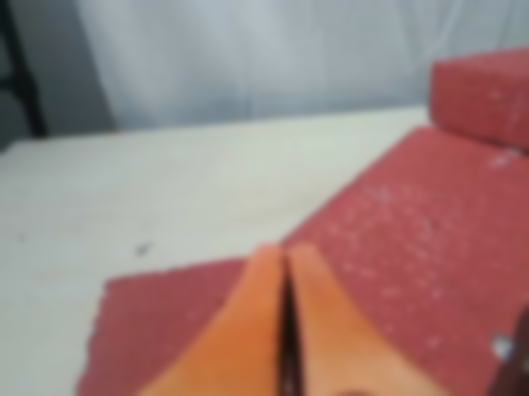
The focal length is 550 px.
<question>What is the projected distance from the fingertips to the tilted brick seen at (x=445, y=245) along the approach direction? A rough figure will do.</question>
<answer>14 centimeters</answer>
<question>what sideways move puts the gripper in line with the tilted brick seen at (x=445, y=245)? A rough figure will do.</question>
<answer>8 centimeters to the right</answer>
